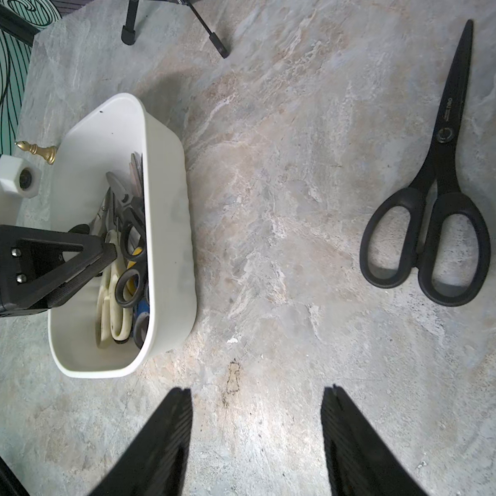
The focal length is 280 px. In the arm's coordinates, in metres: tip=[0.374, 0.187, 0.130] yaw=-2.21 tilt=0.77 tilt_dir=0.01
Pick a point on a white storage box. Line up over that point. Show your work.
White storage box: pixel (172, 211)
Where the gripper would land: (341, 336)
Error right in the picture ≈ -0.140 m
Error up in the picture ≈ 0.095 m
Picture right, in the arm's axes = (cos(yaw), sin(yaw)) = (cos(-2.21), sin(-2.21)) = (-0.597, -0.803)
Picture up, in the arm's axes = (-sin(yaw), cos(yaw)) = (0.803, -0.597)
Move = error right · picture right + error up · picture up = -0.140 · (-0.597, -0.803) + 0.095 · (0.803, -0.597) = (0.160, 0.056) m
New position = tip + move = (0.374, 0.187) + (0.160, 0.056) = (0.534, 0.243) m
Distance to move = √(0.160² + 0.056²) = 0.170 m
Lined up before the move (within 0.02 m)? 0.170 ≥ 0.02, so no
